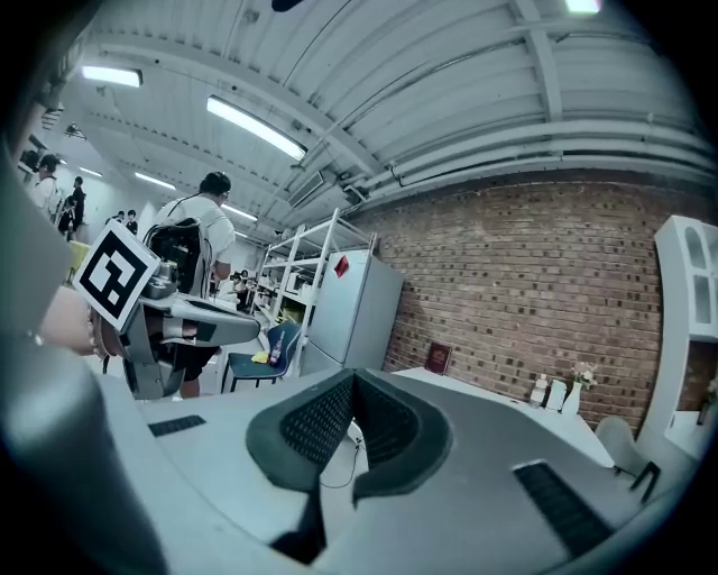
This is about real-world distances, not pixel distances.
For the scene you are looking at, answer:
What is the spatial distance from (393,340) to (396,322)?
178mm

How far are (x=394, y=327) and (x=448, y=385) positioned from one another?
753 mm

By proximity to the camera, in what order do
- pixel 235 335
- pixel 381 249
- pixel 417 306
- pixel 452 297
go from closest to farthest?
pixel 235 335
pixel 452 297
pixel 417 306
pixel 381 249

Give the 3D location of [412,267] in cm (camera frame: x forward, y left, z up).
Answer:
(166.6, -56.7, 18.1)

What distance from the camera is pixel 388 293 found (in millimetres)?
1477

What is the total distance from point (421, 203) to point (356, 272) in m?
1.227

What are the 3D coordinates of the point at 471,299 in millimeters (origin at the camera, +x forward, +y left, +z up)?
(1182, -905, -106)

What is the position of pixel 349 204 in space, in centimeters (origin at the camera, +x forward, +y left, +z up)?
(257.7, 10.8, 129.7)

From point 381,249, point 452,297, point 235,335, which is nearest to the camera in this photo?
point 235,335

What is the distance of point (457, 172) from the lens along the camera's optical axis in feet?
4.274

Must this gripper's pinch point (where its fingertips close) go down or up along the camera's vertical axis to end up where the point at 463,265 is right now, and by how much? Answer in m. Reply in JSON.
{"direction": "up", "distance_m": 0.223}

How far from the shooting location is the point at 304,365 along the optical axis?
1485 millimetres

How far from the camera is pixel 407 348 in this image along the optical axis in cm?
145.8

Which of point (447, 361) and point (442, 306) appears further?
point (442, 306)

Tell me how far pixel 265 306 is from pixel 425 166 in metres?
3.294

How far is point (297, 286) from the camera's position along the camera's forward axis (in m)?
2.117

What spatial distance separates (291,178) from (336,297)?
8.430ft

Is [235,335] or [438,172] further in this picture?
[438,172]

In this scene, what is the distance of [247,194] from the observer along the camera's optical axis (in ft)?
11.087

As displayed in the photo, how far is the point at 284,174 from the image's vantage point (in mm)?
2574

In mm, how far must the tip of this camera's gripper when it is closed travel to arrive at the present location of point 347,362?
1233

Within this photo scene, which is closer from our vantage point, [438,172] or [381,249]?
[438,172]

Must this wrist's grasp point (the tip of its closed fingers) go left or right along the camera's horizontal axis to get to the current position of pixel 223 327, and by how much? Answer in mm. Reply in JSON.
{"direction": "left", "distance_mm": 124}

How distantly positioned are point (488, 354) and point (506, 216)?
1118 millimetres

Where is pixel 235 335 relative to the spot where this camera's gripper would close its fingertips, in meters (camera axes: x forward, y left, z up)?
(0.048, 0.121, 0.001)

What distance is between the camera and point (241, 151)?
2.035m

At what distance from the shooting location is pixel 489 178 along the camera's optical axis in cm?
123.3
